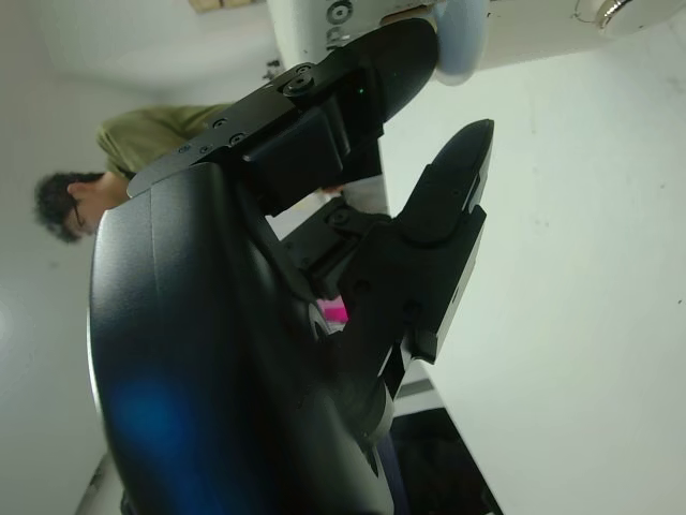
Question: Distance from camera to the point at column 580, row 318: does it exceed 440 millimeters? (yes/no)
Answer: no

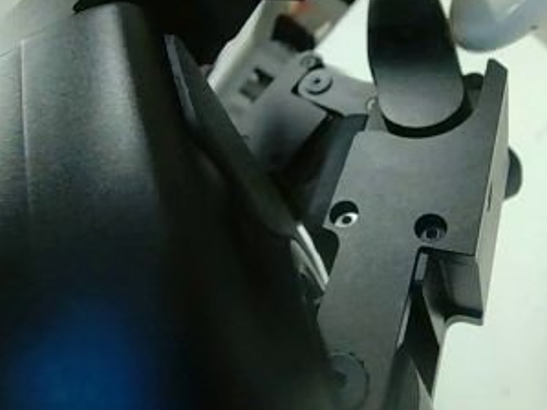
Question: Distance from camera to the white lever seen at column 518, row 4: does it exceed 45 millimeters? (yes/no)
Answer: yes

